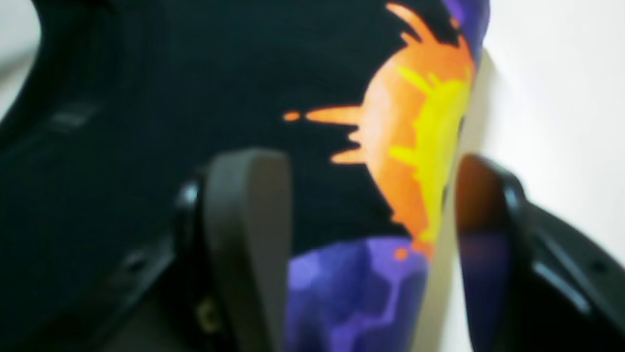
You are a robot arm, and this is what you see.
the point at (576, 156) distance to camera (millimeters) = 195
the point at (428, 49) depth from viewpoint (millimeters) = 165
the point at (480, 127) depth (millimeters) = 212
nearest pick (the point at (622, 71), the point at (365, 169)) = point at (365, 169)
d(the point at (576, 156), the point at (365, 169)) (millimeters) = 104
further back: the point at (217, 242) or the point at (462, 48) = point at (462, 48)
